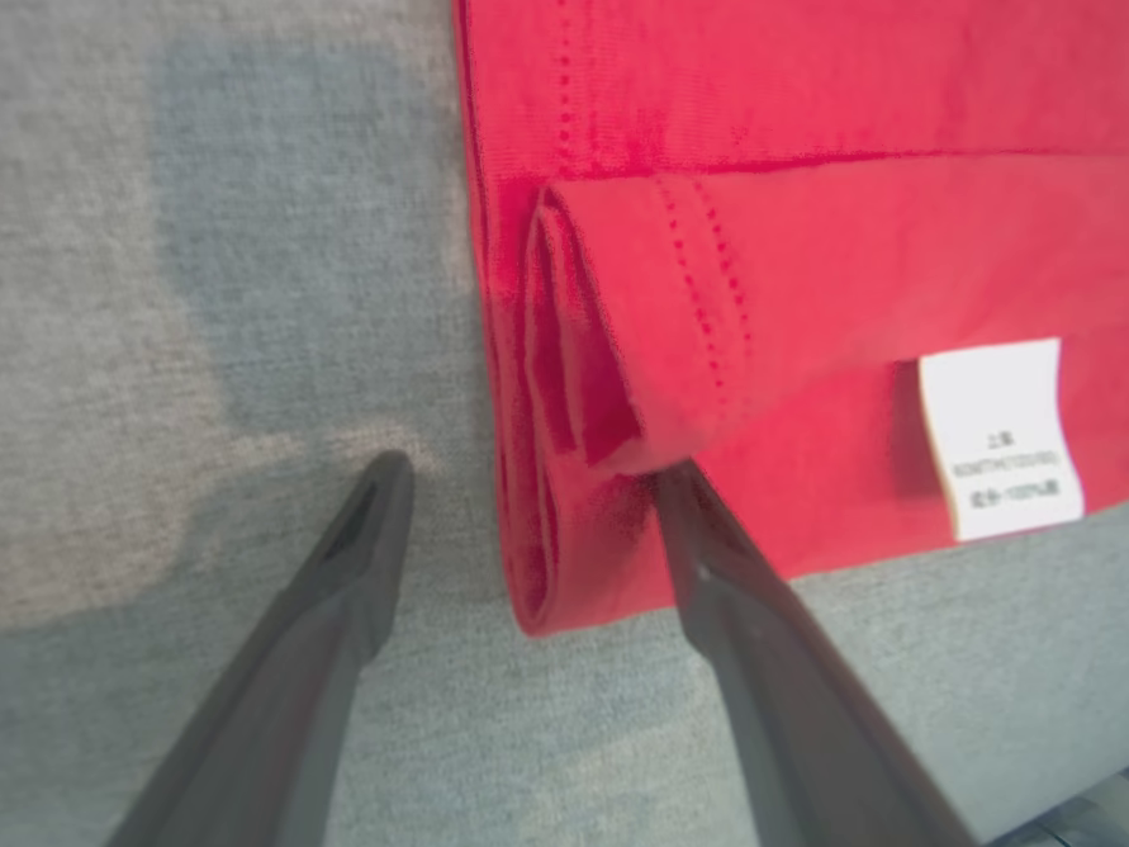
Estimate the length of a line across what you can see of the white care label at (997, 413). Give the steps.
Actual span ≈ 3.3 cm
Endpoints: (987, 347), (1015, 530)
Apparent span = sqrt((1015 - 987)^2 + (530 - 347)^2) = 185 px
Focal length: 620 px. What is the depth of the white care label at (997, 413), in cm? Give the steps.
Depth = focal length * actual span / apparent span = 620 * 3.3 / 185 = 11.1 cm
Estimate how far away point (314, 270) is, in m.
0.083
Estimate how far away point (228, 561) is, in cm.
8.9
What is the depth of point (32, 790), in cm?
8.9
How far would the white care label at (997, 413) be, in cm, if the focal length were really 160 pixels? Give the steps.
Depth = focal length * actual span / apparent span = 160 * 3.3 / 185 = 2.9 cm
